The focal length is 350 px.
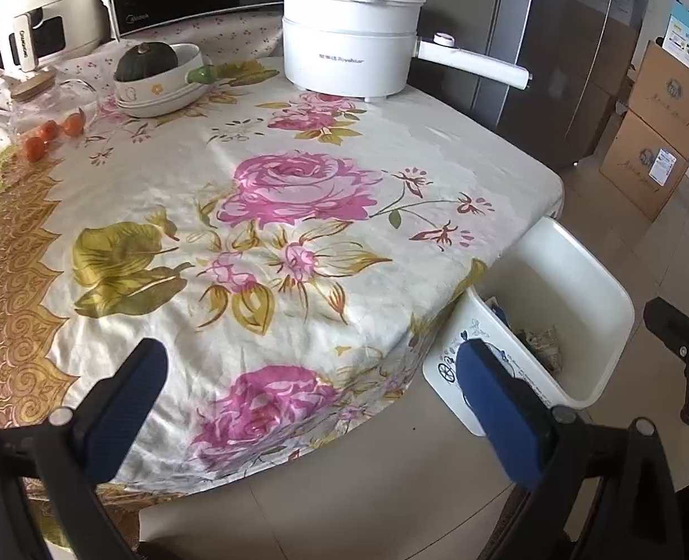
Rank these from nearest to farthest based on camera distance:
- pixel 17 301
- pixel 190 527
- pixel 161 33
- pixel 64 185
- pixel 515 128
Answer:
pixel 17 301 < pixel 64 185 < pixel 190 527 < pixel 161 33 < pixel 515 128

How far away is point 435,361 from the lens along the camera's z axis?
502mm

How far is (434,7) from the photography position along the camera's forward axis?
54.0 cm

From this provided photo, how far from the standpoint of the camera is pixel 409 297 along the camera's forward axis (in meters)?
0.278

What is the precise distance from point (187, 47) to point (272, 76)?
165 mm

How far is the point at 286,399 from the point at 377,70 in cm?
45.7

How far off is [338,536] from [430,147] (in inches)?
22.35

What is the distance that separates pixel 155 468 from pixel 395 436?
1.249 feet

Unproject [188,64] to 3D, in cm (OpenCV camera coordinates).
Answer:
(-22.1, -30.8, 38.8)

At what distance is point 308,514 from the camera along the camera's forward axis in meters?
0.423

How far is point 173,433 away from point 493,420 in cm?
21.5

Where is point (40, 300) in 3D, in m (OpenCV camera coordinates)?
(-0.287, 0.029, 0.234)

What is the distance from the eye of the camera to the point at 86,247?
0.277 m

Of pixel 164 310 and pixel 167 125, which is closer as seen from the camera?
pixel 164 310

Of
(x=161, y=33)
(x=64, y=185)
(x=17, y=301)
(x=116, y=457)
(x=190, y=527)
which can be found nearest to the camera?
(x=116, y=457)

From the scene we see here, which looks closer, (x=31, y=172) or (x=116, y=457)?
(x=116, y=457)

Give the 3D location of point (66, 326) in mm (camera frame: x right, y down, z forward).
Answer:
(-238, 48, 226)

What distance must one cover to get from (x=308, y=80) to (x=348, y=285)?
1.202ft

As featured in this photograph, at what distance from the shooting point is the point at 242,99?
46.9 cm

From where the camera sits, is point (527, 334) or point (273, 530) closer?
point (273, 530)

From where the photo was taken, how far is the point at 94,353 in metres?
0.220

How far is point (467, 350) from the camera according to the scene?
10.9 centimetres

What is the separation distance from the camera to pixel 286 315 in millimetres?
267
